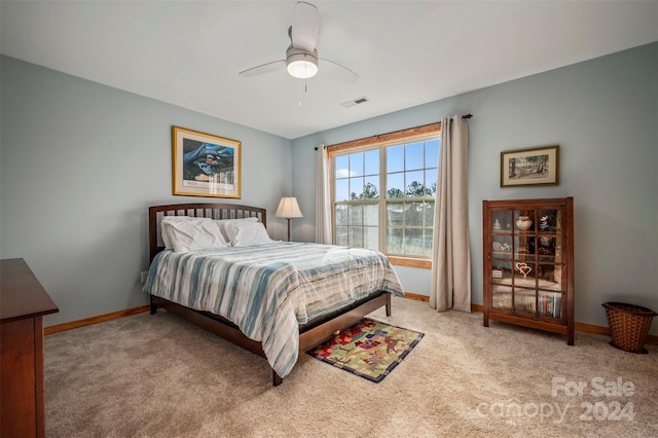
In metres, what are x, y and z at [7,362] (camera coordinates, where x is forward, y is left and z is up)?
(0.94, 1.10, -0.49)

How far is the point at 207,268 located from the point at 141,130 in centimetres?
213

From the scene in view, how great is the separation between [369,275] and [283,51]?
2273 millimetres

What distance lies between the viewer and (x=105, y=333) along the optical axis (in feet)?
8.95

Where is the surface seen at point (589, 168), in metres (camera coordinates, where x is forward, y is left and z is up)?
(2.65, -2.52, 0.49)

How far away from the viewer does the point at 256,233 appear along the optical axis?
389cm

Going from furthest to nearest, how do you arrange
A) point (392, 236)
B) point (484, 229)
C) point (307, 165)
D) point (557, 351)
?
point (307, 165)
point (392, 236)
point (484, 229)
point (557, 351)

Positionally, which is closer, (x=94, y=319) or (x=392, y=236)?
(x=94, y=319)

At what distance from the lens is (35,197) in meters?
2.67

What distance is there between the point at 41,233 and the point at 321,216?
3346mm

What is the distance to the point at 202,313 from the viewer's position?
2570 millimetres

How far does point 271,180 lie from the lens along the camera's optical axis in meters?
4.92

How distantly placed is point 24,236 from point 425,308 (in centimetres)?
428

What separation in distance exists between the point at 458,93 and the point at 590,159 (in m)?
1.52

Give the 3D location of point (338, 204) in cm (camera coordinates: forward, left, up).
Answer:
(471, -17, 26)

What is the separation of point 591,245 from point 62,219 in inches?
208

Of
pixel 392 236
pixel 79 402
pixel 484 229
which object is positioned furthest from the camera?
pixel 392 236

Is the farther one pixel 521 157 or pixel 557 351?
pixel 521 157

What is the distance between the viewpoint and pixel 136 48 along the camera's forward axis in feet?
7.94

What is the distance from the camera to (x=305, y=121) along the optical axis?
4309 mm

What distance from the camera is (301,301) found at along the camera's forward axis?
2037 mm

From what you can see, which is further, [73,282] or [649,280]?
[73,282]

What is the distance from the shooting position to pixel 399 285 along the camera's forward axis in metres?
3.03
